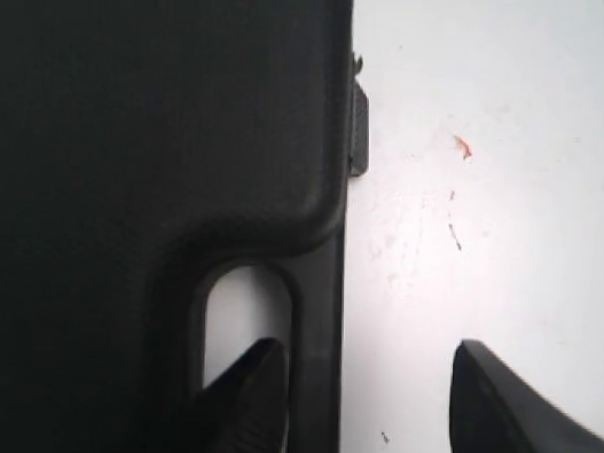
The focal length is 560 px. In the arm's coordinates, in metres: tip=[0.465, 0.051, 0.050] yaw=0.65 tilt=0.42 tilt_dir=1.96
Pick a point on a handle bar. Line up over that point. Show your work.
Handle bar: pixel (315, 380)
Where the gripper would land: (352, 385)
Gap right in the image ≈ -0.010 m
Gap up in the image ≈ 0.002 m
Image right, in the arm's axes = (cos(yaw), sin(yaw)) = (cos(0.65), sin(0.65)) = (0.796, 0.605)
Image up, in the arm's axes = (-sin(yaw), cos(yaw)) = (-0.605, 0.796)
Move = gap right × image right + gap up × image up = -0.010 × (0.796, 0.605) + 0.002 × (-0.605, 0.796) = (-0.009, -0.004) m
Target = tip + move = (0.465, 0.051) + (-0.009, -0.004) = (0.456, 0.047) m
Length of the move = √((-0.009)² + (-0.004)²) = 0.010 m
Already lined up (within 0.02 m)? 0.010 < 0.02, so yes
